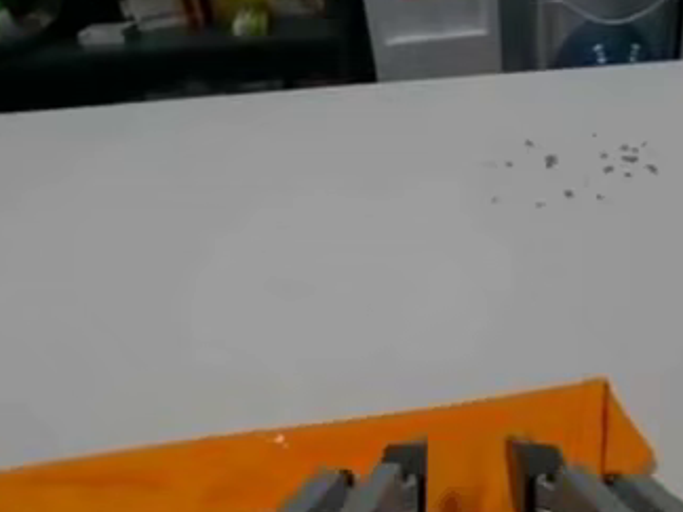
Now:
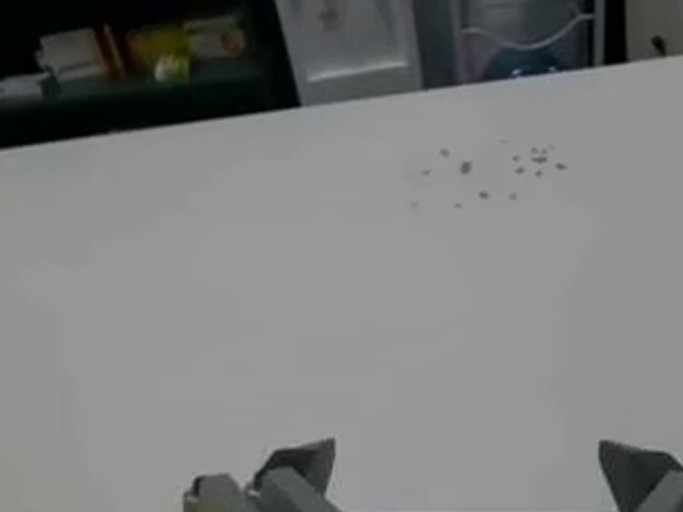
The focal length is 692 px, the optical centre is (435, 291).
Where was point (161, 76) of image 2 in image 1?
[239, 31]
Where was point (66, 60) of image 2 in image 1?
[149, 9]
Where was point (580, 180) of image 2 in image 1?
[673, 184]
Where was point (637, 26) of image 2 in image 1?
out of view
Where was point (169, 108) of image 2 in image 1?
[245, 63]
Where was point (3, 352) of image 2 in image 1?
[81, 320]
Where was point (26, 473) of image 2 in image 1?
[98, 448]
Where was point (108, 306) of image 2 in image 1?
[183, 281]
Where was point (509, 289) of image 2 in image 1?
[591, 300]
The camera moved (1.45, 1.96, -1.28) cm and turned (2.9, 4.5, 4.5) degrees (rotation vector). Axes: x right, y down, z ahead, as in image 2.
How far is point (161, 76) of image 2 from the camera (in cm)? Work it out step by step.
Same point in image 1: (239, 31)
Lens distortion: small
Corrected for the turn = (239, 31) rotated by (-2.9, -4.5, -4.5) degrees = (164, 82)
Parallax in y = 82 - 76 = 6 px, too small to triangulate
Estimated depth ≈ 169.1 cm
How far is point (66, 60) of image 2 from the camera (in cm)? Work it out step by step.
Same point in image 1: (149, 9)
Lens distortion: small
Corrected for the turn = (149, 9) rotated by (-2.9, -4.5, -4.5) degrees = (69, 65)
Parallax in y = 65 - 60 = 5 px, too small to triangulate
Estimated depth ≈ 179.1 cm
